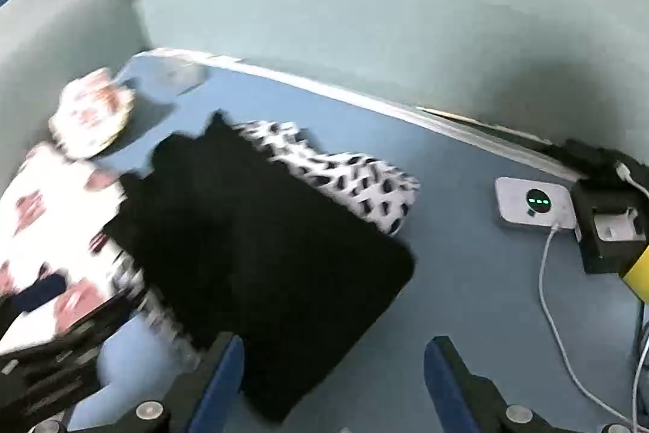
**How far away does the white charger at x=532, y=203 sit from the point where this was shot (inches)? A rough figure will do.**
approximately 16 in

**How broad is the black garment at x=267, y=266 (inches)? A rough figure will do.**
approximately 7 in

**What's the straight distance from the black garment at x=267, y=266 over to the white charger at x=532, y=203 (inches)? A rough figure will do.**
approximately 13 in

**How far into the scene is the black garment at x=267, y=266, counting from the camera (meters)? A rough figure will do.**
approximately 0.31 m

